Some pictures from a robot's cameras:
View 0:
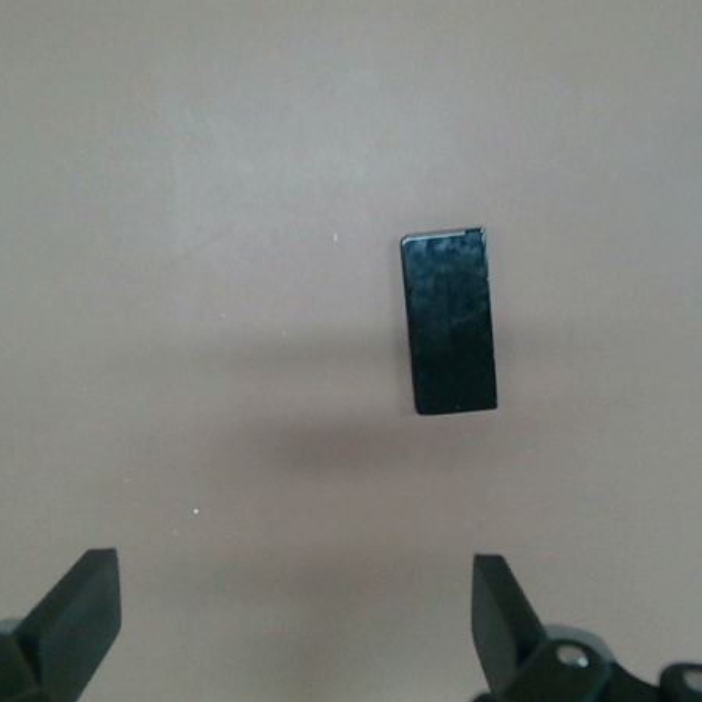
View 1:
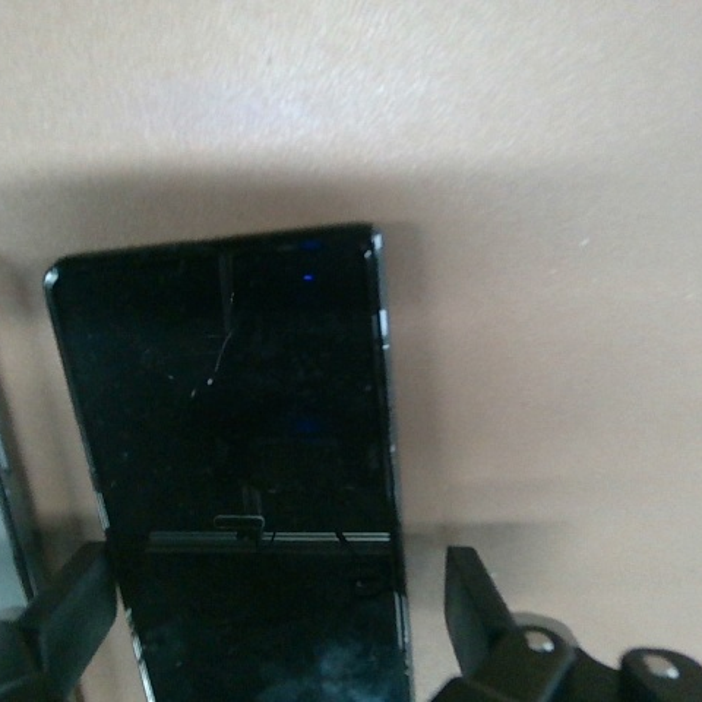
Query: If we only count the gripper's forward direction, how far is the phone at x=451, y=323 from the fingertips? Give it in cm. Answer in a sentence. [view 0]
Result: The phone at x=451, y=323 is 35.8 centimetres ahead.
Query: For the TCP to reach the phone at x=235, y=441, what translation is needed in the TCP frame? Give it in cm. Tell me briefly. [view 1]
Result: 0.9 centimetres left, 4.5 centimetres up and 3.4 centimetres back, gripper frame.
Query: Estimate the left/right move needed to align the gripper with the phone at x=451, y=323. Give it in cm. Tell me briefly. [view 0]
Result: 10.9 centimetres right.
